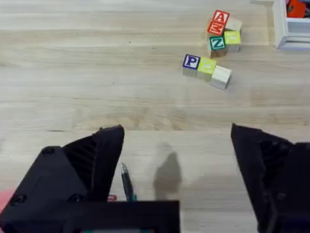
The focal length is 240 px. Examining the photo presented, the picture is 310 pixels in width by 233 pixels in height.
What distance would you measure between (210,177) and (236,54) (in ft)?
0.826

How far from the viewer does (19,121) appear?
471 millimetres

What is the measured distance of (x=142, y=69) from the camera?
481 millimetres

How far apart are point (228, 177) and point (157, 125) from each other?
0.155 meters

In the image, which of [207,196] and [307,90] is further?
[307,90]

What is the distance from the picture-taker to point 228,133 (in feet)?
1.373

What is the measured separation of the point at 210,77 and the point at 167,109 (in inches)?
3.95

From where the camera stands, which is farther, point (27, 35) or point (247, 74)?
point (27, 35)

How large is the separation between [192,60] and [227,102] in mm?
103

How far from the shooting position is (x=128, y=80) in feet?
1.560

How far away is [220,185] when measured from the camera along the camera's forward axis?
0.392m

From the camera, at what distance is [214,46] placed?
44.6cm

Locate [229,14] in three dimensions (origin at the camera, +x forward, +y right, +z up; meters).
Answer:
(0.467, 0.152, 0.209)

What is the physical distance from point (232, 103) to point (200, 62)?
9.7 centimetres

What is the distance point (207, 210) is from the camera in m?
0.382

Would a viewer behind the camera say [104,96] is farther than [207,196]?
Yes

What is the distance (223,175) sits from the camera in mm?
397

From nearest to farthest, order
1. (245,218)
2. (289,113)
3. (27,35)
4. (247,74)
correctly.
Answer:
(245,218) < (289,113) < (247,74) < (27,35)

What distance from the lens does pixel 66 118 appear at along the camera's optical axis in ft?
1.519

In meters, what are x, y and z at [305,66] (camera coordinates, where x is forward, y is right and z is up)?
(0.443, 0.299, 0.098)

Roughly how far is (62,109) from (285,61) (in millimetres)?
449

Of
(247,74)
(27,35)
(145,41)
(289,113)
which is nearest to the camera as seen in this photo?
(289,113)

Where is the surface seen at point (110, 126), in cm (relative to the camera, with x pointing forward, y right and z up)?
(44.8, -8.1, -1.8)
